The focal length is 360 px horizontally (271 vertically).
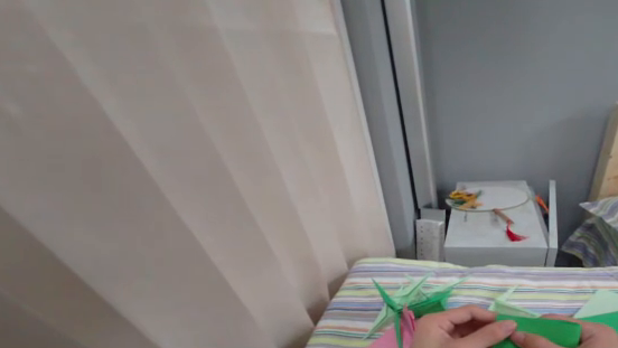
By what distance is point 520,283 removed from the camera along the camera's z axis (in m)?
0.403

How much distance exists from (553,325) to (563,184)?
1076 millimetres

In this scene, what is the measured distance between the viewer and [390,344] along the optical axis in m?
0.366

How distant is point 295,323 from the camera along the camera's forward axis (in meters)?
0.414

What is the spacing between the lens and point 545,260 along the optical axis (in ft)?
2.126

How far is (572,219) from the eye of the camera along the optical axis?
1068 mm

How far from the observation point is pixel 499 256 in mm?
682

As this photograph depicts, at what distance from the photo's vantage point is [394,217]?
856 millimetres

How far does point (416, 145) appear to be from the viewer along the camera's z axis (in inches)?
36.33

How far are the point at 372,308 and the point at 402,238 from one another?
0.472m

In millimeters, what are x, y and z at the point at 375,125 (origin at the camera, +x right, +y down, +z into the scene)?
(136, -129, 766)

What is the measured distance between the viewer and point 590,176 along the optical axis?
3.332 feet

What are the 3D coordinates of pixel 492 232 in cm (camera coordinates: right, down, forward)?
(42.2, 16.8, 75.6)

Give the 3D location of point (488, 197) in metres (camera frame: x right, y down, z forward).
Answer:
(0.508, 0.070, 0.960)
